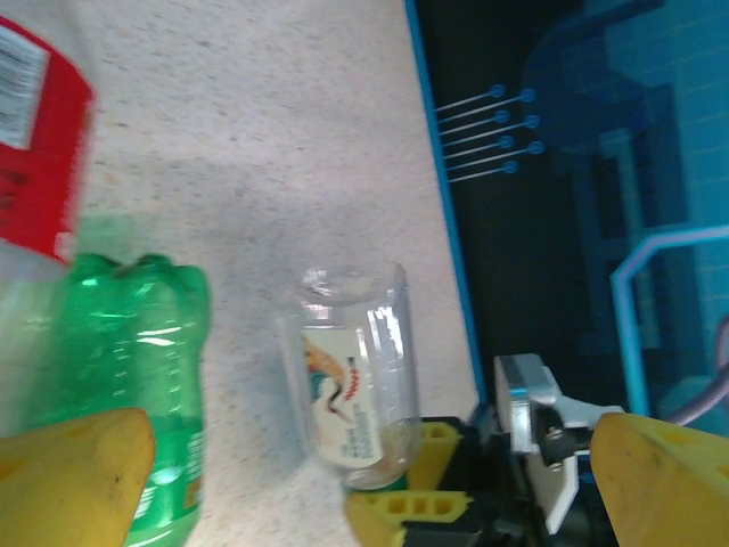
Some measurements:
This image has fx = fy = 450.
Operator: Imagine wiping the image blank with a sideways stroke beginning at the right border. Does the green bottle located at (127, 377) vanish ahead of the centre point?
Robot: No.
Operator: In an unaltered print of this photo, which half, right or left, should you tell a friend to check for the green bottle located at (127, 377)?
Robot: Left.
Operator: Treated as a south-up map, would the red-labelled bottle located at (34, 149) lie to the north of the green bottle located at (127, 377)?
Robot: No.
